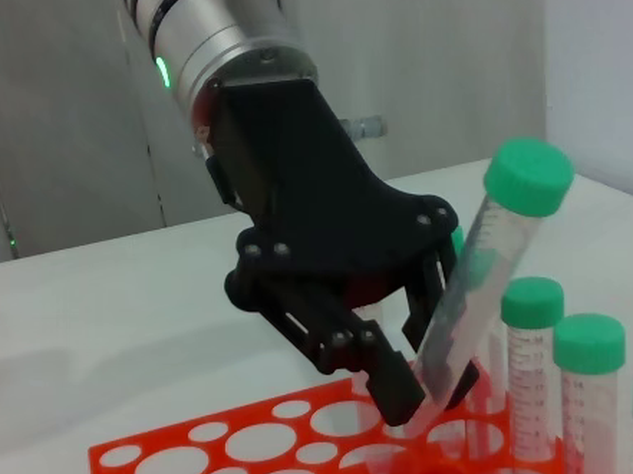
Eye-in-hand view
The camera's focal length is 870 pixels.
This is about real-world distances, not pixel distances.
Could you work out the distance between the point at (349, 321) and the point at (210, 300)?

35.8cm

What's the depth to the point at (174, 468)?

44.0cm

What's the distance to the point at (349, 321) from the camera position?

29.3cm

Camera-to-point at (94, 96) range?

200.7cm

